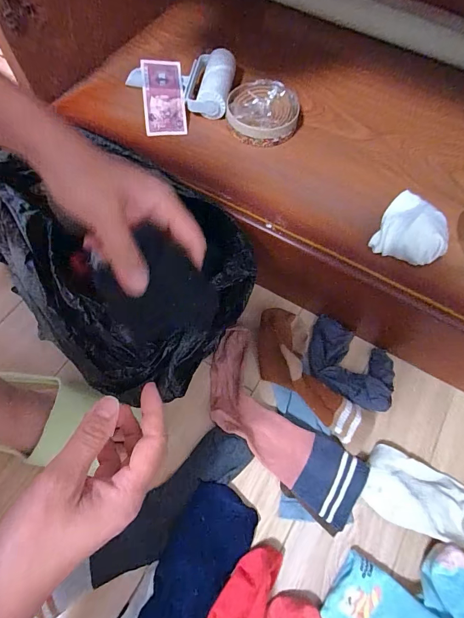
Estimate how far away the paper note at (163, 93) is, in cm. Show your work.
Opposite edges: (160, 60), (166, 136)
Real size ≈ 11.1 cm
Apparent size = √((166 − 160)² + (136 − 60)²) = 76 px
Focal length ≈ 350 px
Distance from the camera = focal length × real size / apparent size = 350 × 11.1 / 76 = 51.1 cm
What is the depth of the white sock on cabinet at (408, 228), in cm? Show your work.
Opposite edges: (382, 216), (447, 250)
Real size ≈ 8.7 cm
Apparent size = √((447 − 382)² + (250 − 216)²) = 73 px
Distance from the camera = focal length × real size / apparent size = 350 × 8.7 / 73 = 41.7 cm
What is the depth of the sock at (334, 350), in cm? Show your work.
Opposite edges: (309, 340), (393, 392)
Real size ≈ 14.1 cm
Apparent size = √((393 − 309)² + (392 − 340)²) = 99 px
Distance from the camera = focal length × real size / apparent size = 350 × 14.1 / 99 = 49.8 cm
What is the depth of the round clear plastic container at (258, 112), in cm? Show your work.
Opposite edges: (225, 113), (300, 113)
Real size ≈ 10.8 cm
Apparent size = 300 − 225 = 75 px
Distance from the camera = focal length × real size / apparent size = 350 × 10.8 / 75 = 50.4 cm
